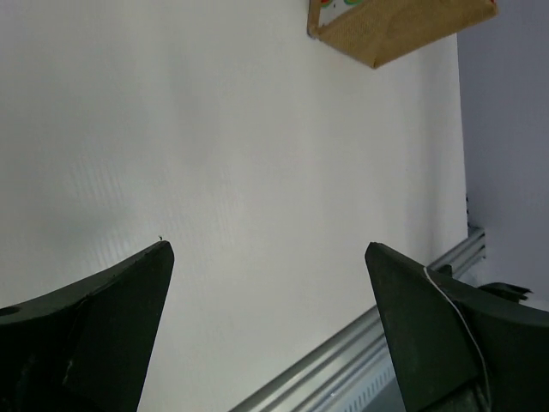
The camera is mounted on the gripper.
**Need depth of the spot at pixel (433, 192) from the camera. (in millimeters) A rough figure will do. Answer in JSON.**
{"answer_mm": 618}

**The spot at pixel (90, 363) or the spot at pixel (68, 33), farther from camera? Answer in JSON.**
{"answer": "spot at pixel (68, 33)"}

**Please report the distance between the lens and the spot at pixel (288, 102). (in millimeters) A rough figure will do. Answer in JSON.**
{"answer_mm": 379}

**Distance, the spot at pixel (90, 363) to the spot at pixel (288, 102) in millimeters? A rough figure will do. Answer in JSON.**
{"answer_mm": 342}

**I'd like the distance from the camera to the spot at pixel (96, 79). (in millimeters) A rough figure will do. Answer in JSON.**
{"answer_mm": 253}

